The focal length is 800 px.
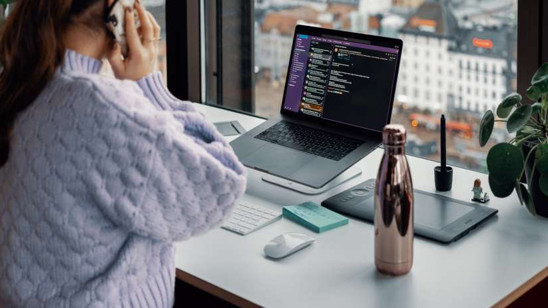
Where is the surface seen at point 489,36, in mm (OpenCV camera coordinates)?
(604, -330, 2200)

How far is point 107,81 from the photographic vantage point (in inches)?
49.3

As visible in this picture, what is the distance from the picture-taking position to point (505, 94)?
219 cm

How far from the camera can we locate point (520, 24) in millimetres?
2048

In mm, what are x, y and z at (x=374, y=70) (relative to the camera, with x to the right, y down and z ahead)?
(248, -206, 1957)

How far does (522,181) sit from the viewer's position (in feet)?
6.52

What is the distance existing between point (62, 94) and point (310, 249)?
0.61m

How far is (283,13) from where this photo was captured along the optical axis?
2.84 metres

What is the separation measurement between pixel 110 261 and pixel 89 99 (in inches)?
10.4

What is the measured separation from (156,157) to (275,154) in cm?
84

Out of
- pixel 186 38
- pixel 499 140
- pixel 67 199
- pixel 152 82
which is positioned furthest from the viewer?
pixel 186 38

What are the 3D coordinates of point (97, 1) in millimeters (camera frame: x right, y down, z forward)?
(-287, -249, 1318)

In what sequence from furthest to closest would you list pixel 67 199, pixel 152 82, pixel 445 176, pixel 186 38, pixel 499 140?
pixel 186 38, pixel 499 140, pixel 445 176, pixel 152 82, pixel 67 199

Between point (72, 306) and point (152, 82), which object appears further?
point (152, 82)

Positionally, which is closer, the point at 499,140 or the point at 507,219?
the point at 507,219

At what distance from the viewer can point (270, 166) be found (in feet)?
6.57

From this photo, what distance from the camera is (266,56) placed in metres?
2.95

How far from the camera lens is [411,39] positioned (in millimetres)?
2407

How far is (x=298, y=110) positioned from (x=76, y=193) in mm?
1019

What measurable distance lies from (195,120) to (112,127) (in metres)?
0.26

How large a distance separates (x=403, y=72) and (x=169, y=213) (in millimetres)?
1324

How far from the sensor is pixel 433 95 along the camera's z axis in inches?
93.6
